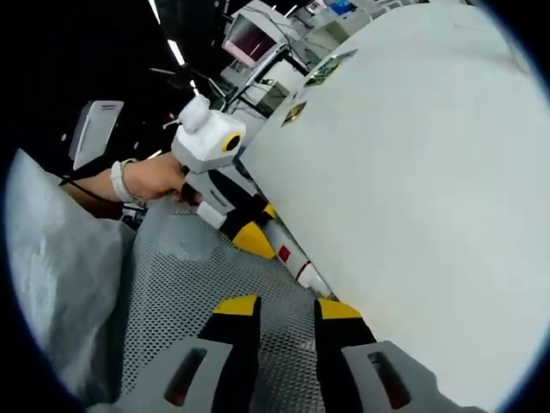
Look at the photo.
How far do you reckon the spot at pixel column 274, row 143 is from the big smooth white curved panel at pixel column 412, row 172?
28.7 cm
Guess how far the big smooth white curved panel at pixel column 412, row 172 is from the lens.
11.5 cm
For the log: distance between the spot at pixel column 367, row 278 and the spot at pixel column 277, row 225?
12.9 cm
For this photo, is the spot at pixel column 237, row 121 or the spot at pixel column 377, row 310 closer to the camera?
the spot at pixel column 377, row 310
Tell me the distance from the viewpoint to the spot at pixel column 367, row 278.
11.3 cm
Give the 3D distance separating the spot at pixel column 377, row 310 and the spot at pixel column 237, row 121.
21.9 cm
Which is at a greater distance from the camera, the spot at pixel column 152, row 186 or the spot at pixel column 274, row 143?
the spot at pixel column 274, row 143
